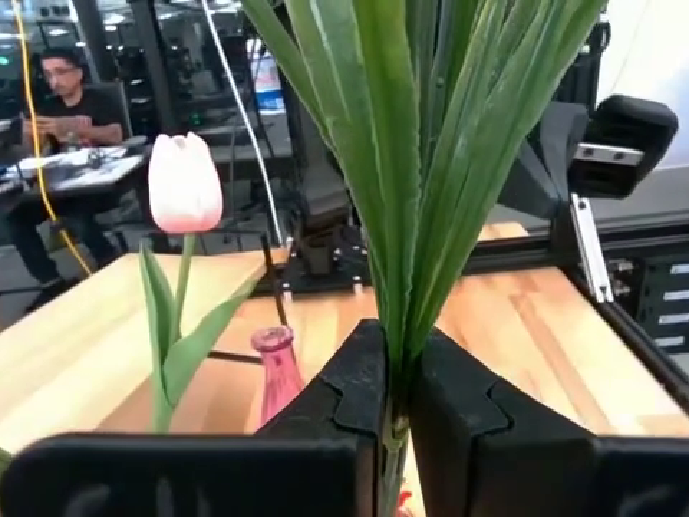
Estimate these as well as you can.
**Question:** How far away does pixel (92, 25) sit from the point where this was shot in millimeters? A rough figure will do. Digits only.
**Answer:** 2891

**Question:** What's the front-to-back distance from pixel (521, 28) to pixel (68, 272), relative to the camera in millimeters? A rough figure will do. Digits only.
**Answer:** 2362

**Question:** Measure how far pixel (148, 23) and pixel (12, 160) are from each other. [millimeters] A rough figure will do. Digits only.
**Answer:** 1643

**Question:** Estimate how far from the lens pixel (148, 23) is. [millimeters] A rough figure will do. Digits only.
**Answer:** 959

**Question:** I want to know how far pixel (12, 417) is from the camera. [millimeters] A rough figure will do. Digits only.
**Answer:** 312

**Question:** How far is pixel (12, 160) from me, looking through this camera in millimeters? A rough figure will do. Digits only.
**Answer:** 2135

